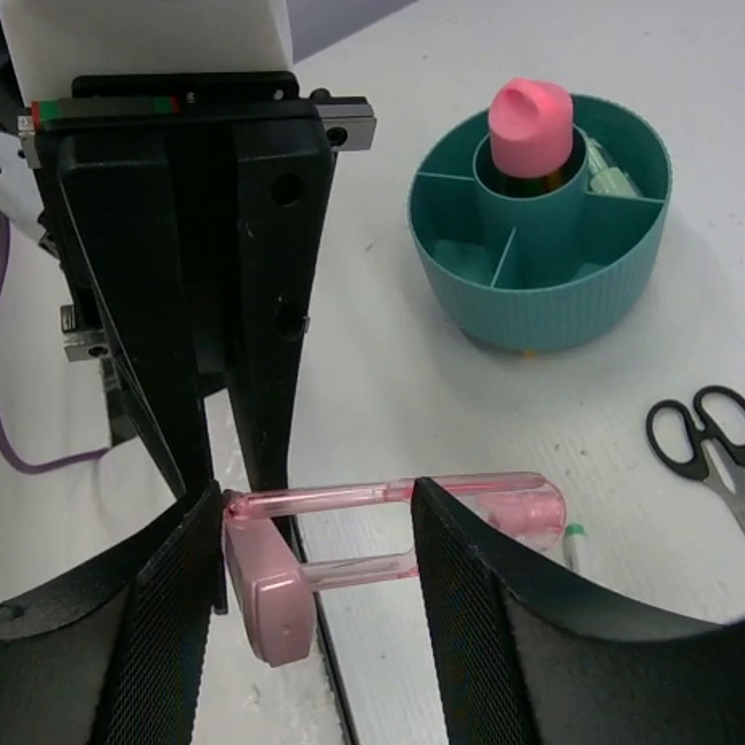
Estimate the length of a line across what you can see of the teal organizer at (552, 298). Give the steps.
Actual size ≈ 14.7 cm
Edge pixels: (419, 250), (667, 203)
Size in pixels = √((667 - 419)² + (250 - 203)²) = 252 px
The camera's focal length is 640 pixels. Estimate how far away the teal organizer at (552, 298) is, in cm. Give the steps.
Distance = focal length × actual size / size in pixels = 640 × 14.7 / 252 = 37.3 cm
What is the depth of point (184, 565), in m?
0.102
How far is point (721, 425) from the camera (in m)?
0.369
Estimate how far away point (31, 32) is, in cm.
12.2
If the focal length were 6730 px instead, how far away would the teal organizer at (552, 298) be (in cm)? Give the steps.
Distance = focal length × actual size / size in pixels = 6730 × 14.7 / 252 = 392.6 cm
